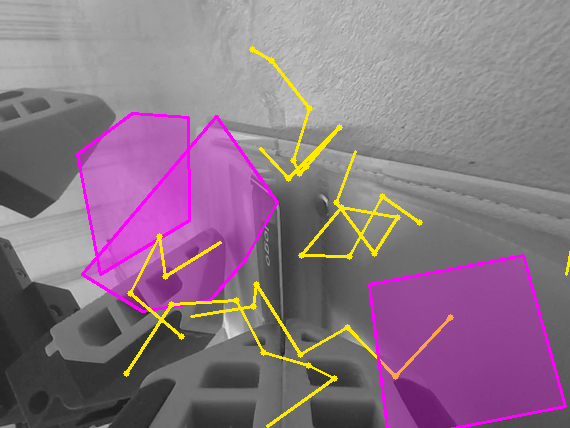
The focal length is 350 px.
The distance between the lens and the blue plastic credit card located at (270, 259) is 11.2cm.
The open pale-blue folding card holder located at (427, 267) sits 7.7cm from the camera.
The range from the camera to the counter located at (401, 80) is 7.3cm.
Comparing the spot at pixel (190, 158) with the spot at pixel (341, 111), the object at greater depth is the spot at pixel (190, 158).
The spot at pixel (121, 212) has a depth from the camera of 43.0cm.
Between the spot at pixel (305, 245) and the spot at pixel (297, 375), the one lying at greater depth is the spot at pixel (305, 245).
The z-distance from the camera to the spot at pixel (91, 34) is 32.0cm.
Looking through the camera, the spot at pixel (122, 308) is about 11.4cm away.
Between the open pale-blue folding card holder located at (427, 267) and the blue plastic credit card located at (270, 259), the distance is 5.0cm.
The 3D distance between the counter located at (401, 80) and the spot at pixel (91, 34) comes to 34.6cm.
